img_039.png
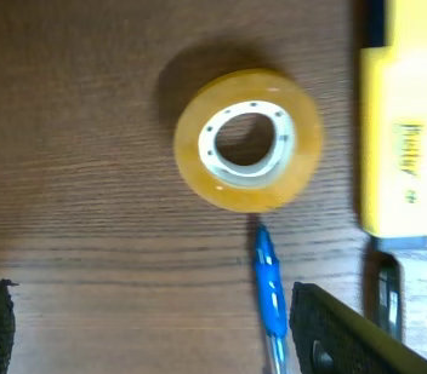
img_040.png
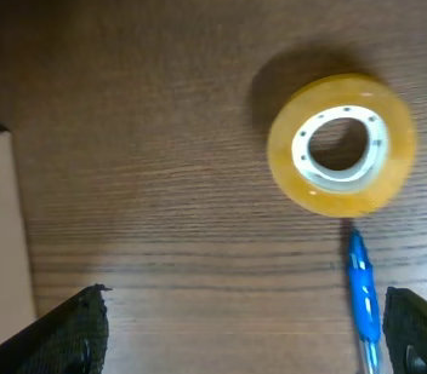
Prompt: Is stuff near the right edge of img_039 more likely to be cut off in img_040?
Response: Yes.

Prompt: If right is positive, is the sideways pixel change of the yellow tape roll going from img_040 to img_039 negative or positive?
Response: Negative.

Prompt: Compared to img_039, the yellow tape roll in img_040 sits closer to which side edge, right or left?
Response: Right.

